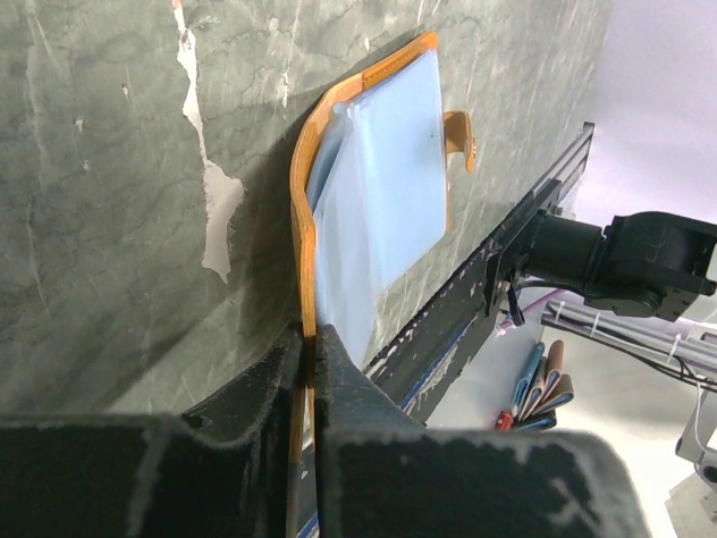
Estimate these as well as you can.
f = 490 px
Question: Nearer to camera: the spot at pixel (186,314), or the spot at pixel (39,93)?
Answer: the spot at pixel (39,93)

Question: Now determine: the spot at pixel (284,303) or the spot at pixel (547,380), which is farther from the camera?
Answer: the spot at pixel (547,380)

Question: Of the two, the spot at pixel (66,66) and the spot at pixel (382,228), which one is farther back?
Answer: the spot at pixel (382,228)

